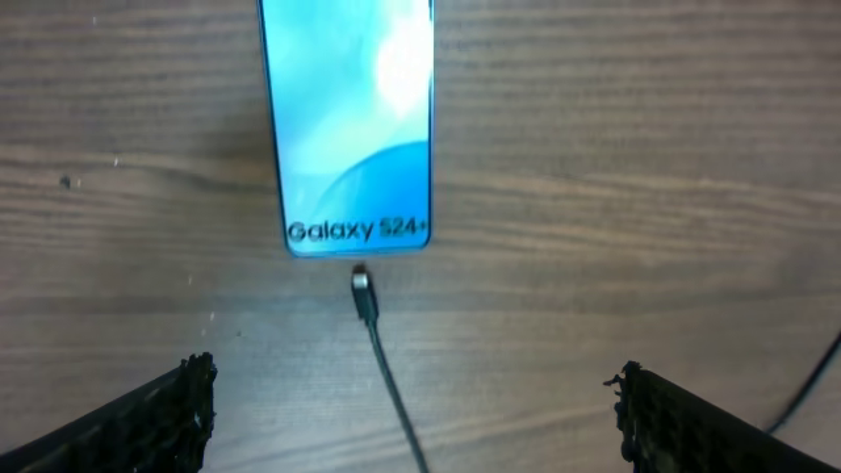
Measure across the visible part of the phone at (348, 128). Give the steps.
Physical size: about 7.4 cm
Edges: (272, 128), (431, 128)
Apparent size = 431 - 272 = 159 px
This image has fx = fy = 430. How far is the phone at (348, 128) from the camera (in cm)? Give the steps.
Depth = focal length * physical size / apparent size = 430 * 7.4 / 159 = 20.0 cm
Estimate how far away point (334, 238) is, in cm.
21.5
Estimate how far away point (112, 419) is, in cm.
6.7
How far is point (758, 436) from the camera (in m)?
0.065
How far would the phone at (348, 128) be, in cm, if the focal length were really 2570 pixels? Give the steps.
Depth = focal length * physical size / apparent size = 2570 * 7.4 / 159 = 119.6 cm
